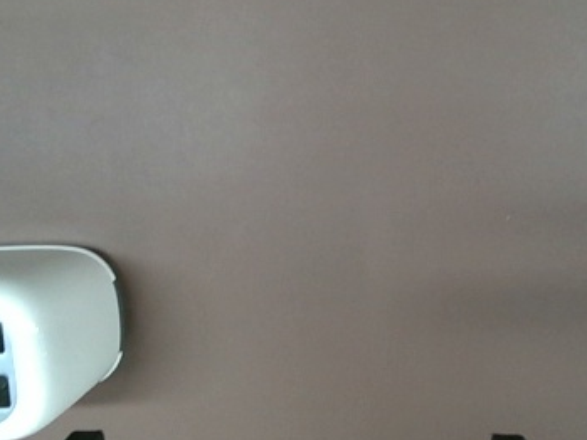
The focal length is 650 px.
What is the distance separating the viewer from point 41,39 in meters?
0.621

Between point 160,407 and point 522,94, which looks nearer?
point 522,94

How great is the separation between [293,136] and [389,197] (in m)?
0.105

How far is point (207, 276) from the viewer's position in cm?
63.0

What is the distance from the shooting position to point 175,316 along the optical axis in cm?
63.7

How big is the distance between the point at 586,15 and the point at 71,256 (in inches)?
20.34

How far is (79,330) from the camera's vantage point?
544 mm

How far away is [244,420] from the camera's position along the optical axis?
0.642m

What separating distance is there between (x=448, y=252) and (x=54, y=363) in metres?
0.351

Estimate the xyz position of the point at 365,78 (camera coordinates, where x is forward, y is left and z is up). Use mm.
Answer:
(597, -67, 130)

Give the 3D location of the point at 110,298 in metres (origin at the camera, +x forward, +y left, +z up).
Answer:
(0.616, 0.169, -0.073)

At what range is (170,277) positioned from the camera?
2.078 ft

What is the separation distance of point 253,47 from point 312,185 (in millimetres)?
137

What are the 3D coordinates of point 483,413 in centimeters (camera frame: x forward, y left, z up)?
(61.9, -18.5, -18.9)

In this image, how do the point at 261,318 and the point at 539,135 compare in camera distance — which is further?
the point at 261,318

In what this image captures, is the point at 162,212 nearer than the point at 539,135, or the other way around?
the point at 539,135

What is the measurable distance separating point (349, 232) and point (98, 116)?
25.9cm

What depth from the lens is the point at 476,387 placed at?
2.025 ft

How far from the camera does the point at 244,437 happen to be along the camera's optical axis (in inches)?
25.34

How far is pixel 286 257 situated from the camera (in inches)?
24.45

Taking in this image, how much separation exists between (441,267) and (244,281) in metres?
0.187
